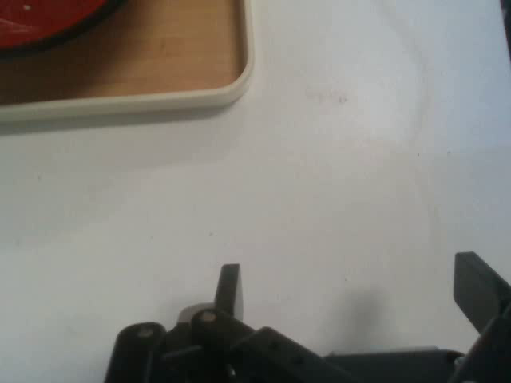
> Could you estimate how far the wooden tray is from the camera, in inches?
Approx. 9.8 inches.
